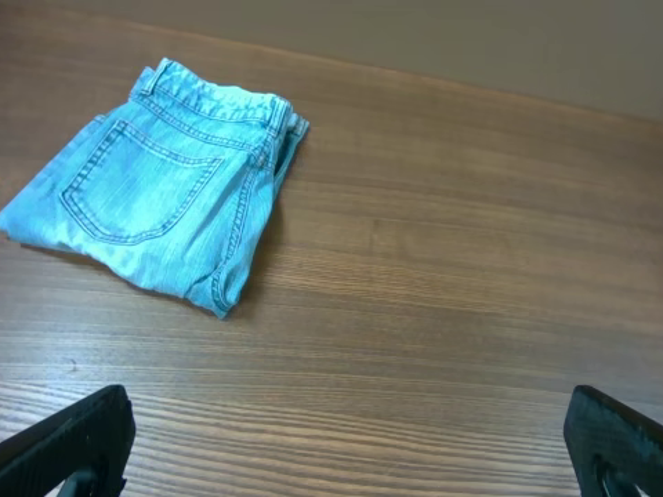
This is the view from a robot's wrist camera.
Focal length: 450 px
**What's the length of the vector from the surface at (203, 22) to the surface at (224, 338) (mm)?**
449 mm

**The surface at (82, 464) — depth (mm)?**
80 mm

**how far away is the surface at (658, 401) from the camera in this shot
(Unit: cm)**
44.7 cm

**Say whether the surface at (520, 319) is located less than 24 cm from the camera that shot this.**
No

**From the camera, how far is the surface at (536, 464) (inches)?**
15.7 in

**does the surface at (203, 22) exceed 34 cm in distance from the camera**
Yes

